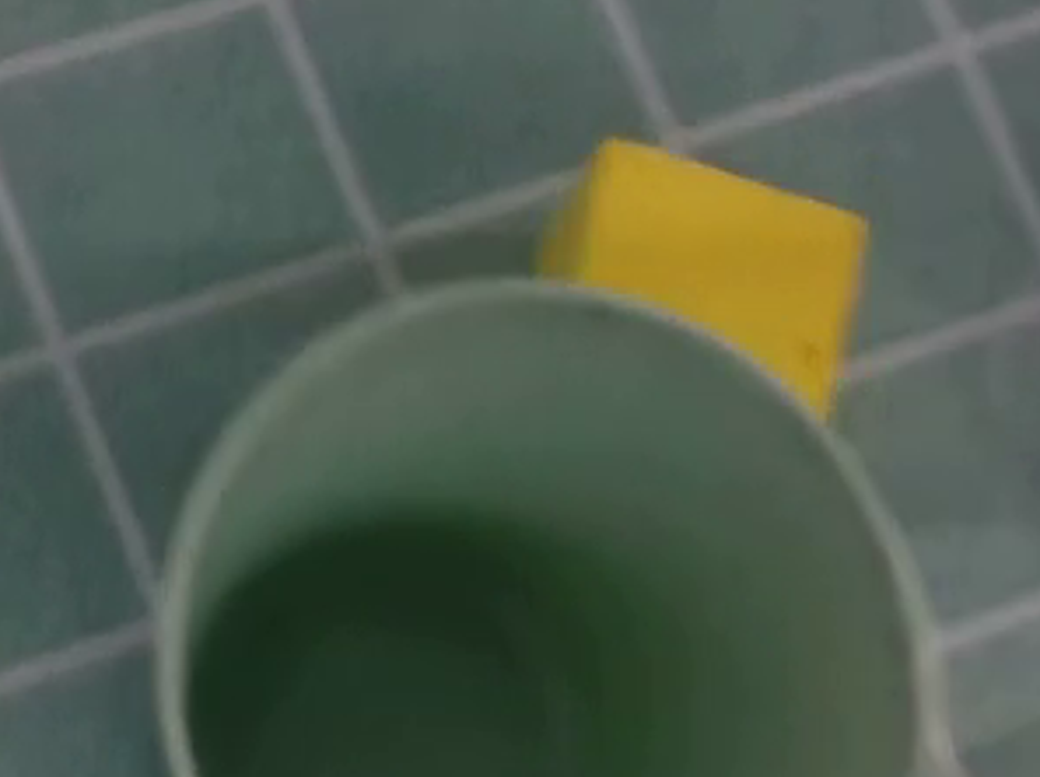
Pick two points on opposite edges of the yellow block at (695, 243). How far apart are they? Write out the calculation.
Real span ~ 4.0 cm
Opposite edges: (582, 187), (848, 320)
Span in the image = sqrt((848 - 582)**2 + (320 - 187)**2) = 297 px
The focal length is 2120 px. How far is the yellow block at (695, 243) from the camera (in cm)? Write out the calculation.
Distance from the camera = focal length * real span / span in the image = 2120 * 4.0 / 297 = 28.6 cm
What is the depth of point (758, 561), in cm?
24.6
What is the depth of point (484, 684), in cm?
30.2
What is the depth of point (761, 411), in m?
0.234
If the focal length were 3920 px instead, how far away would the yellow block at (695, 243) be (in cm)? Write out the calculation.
Distance from the camera = focal length * real span / span in the image = 3920 * 4.0 / 297 = 52.8 cm
